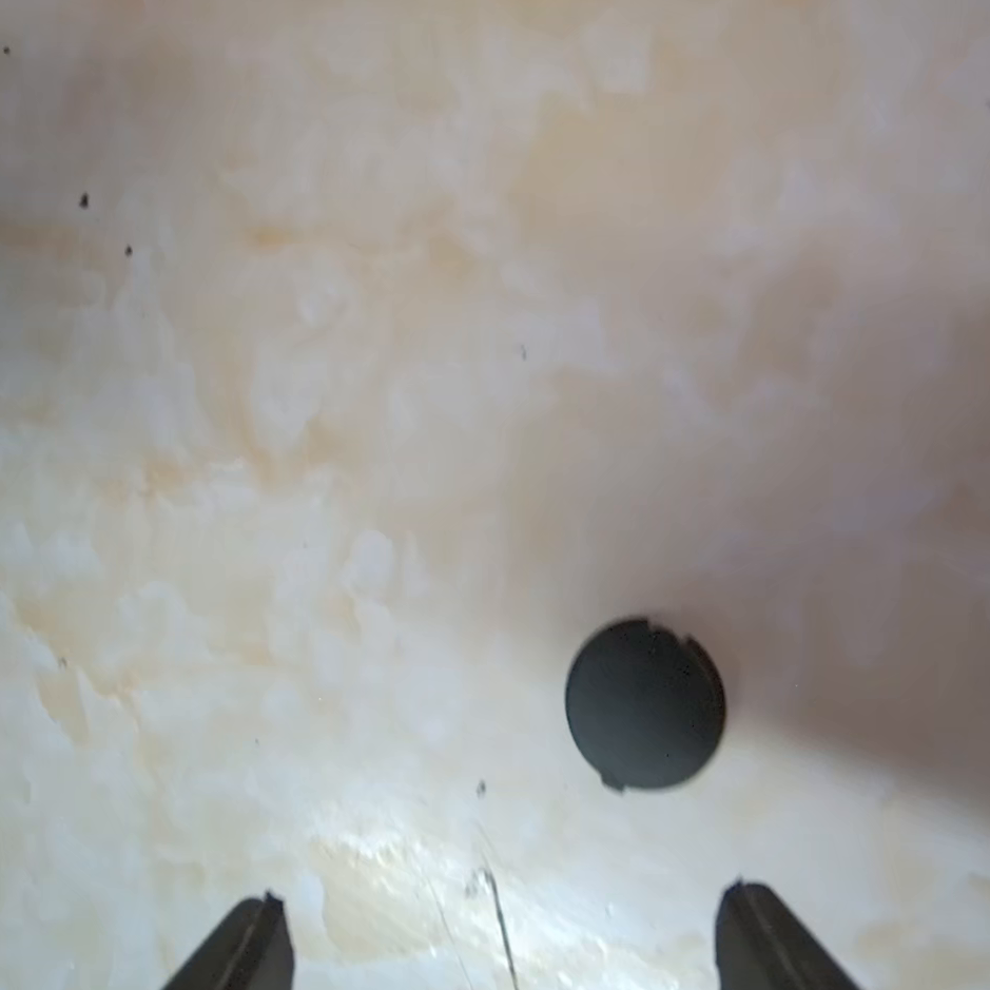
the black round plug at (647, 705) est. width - 36 mm
